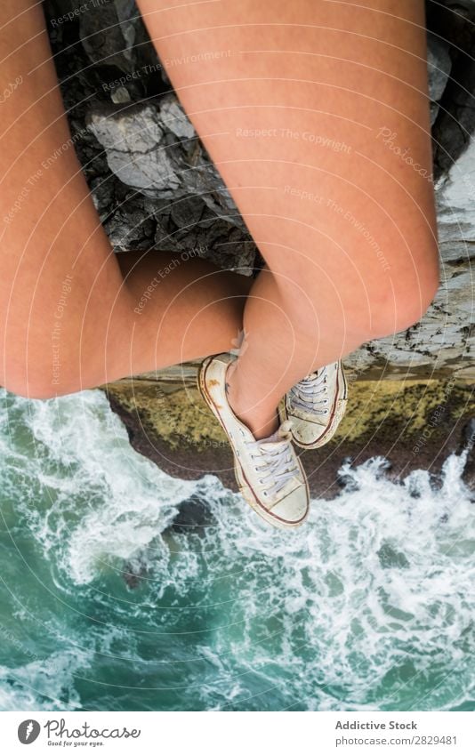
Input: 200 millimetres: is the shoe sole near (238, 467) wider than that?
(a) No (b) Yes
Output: (a) No
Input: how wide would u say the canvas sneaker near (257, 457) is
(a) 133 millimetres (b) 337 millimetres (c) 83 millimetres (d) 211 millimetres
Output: (c) 83 millimetres
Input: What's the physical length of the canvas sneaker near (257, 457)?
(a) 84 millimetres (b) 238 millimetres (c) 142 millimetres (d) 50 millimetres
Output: (b) 238 millimetres
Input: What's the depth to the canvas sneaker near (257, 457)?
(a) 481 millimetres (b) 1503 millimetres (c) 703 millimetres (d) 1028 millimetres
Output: (d) 1028 millimetres
